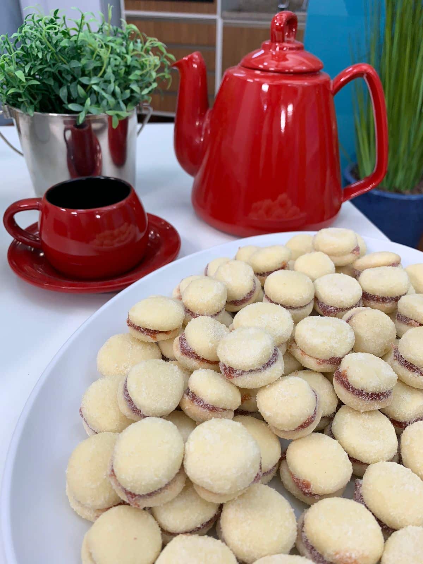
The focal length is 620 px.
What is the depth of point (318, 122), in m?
0.517
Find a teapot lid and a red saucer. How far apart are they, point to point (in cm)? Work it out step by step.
Teapot lid: pixel (282, 49), depth: about 51.8 cm
Red saucer: pixel (61, 282), depth: about 47.5 cm
Offset in the image plane: about 26.3 cm
Depth offset = 51.8 - 47.5 = 4.3 cm
Total distance = sqrt(offset in the image plane^2 + depth offset^2) = sqrt(26.3^2 + 4.3^2) = 26.6 cm
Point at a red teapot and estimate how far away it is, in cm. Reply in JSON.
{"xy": [270, 138], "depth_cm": 51.3}
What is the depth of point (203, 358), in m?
0.384
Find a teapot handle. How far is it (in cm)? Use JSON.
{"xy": [378, 126], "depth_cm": 55.0}
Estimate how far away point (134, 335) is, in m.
0.413
